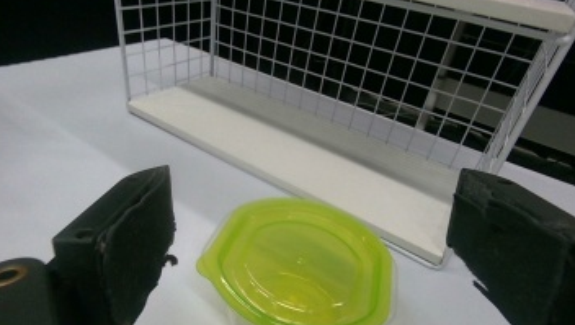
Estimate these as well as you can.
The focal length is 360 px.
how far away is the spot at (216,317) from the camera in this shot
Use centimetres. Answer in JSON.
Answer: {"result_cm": 23.1}
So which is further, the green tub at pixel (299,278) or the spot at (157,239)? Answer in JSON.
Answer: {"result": "green tub at pixel (299,278)"}
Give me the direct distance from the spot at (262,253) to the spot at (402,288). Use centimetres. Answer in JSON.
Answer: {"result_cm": 13.4}
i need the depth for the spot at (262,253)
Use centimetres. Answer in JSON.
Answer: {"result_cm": 20.5}
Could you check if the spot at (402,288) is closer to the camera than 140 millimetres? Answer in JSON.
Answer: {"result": false}
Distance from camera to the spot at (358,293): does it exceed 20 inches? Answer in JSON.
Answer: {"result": false}
